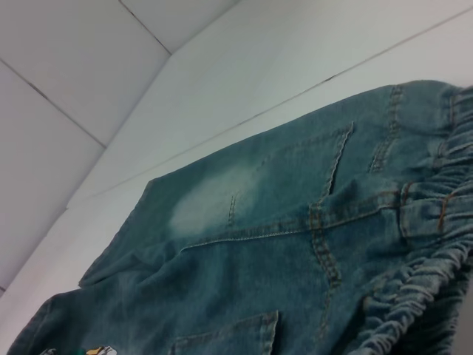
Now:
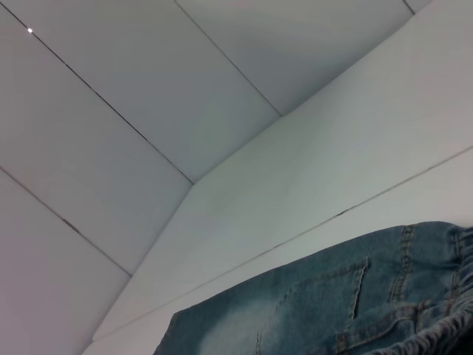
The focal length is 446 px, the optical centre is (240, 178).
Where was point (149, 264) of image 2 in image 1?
[125, 135]
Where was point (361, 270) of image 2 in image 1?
[345, 135]
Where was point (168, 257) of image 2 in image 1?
[144, 128]
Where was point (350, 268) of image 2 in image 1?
[334, 133]
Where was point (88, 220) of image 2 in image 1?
[58, 85]
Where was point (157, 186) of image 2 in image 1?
[132, 53]
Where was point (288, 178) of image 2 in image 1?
[274, 46]
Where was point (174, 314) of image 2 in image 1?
[149, 182]
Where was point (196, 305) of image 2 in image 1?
[171, 173]
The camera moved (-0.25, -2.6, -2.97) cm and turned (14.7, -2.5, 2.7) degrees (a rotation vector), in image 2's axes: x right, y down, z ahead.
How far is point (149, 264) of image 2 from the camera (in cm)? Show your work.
Same point in image 1: (125, 135)
Lens distortion: small
With the camera's turn undone = (125, 135) rotated by (-14.7, 2.5, -2.7) degrees = (145, 255)
Parallax in y = 255 - 264 = -9 px, too small to triangulate
Depth: about 110.0 cm
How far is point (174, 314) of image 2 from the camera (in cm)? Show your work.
Same point in image 1: (149, 182)
Lens distortion: small
With the camera's turn undone = (149, 182) rotated by (-14.7, 2.5, -2.7) degrees = (169, 303)
Parallax in y = 303 - 314 = -11 px
Pixels from centre = 303 - 178 = 125 px
Depth = (focal length * move down - pixels from centre * move ahead) / parallax = (446 * (-2.6) - 125 * (-2.97)) / (-11) = (-1159.6 - (-371.25)) / (-11) = -788.35 / (-11) = 71.7 cm
